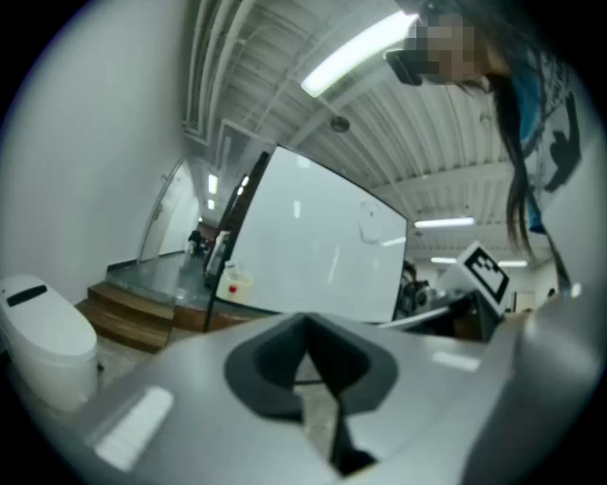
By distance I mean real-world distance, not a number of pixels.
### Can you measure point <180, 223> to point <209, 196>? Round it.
About 124 cm.

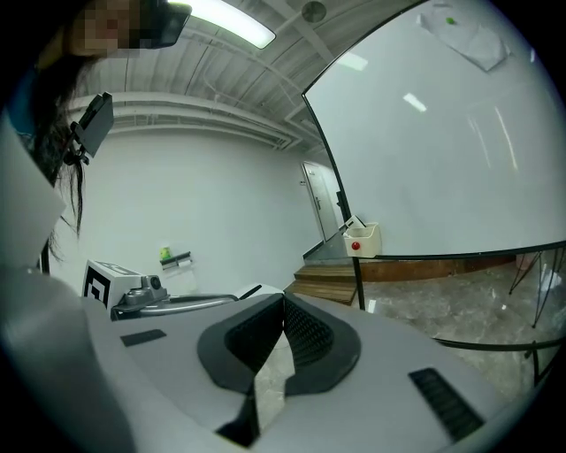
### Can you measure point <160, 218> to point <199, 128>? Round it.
About 121 cm.

